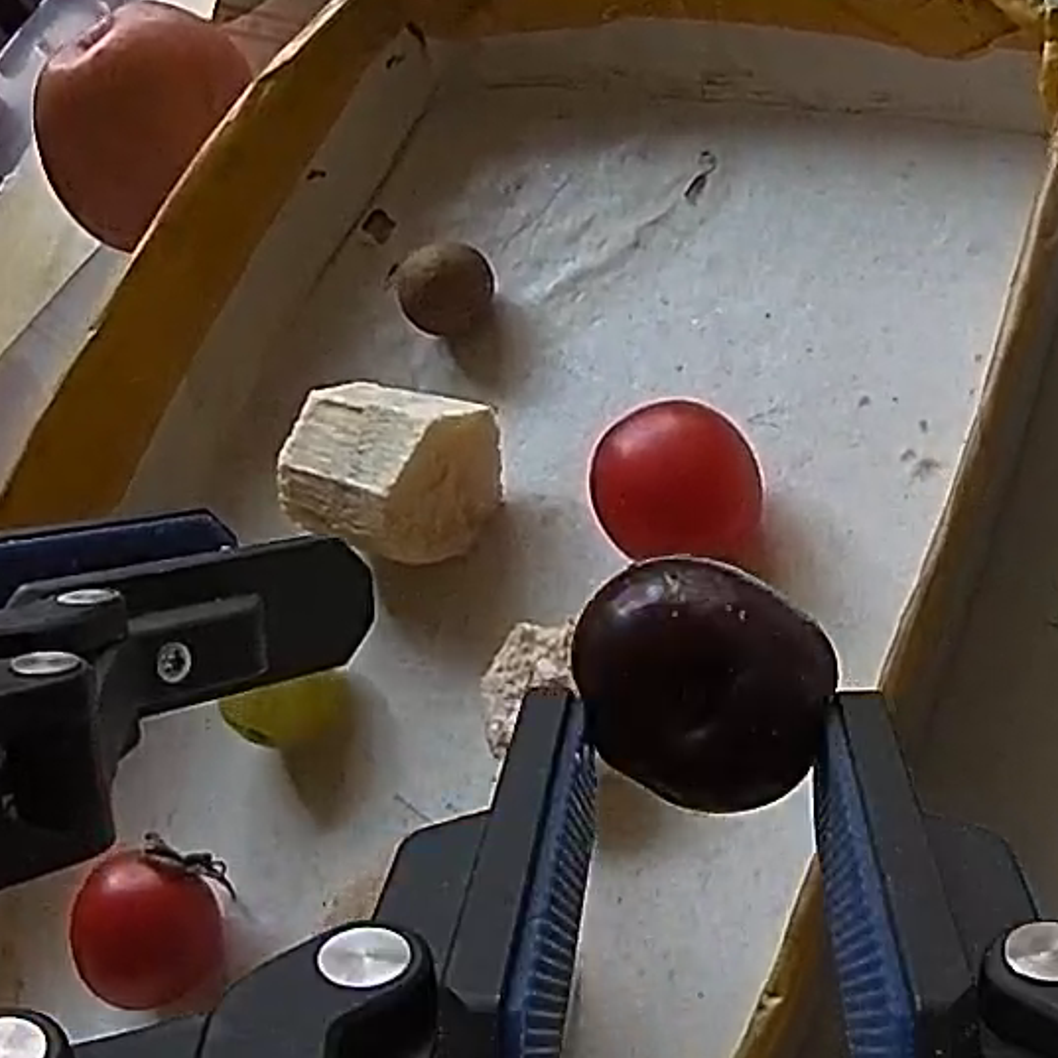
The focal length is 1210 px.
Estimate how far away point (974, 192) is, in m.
0.245
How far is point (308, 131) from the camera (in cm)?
28.3
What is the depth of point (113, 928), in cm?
19.1
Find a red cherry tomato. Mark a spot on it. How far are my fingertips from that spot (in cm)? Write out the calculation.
Where the fingertips would meet: at (705, 744), depth ≈ 12.9 cm
Red cherry tomato: at (678, 473), depth ≈ 20.6 cm
Ahead = object depth − fingertip depth = 20.6 − 12.9 = 7.7 cm
Right of the fingertips ≈ -0.4 cm
Down from the fingertips ≈ -2.6 cm
Total distance = √(ahead² + right² + down²) = √(7.7² + (-0.4)² + (-2.6)²) = 8.1 cm
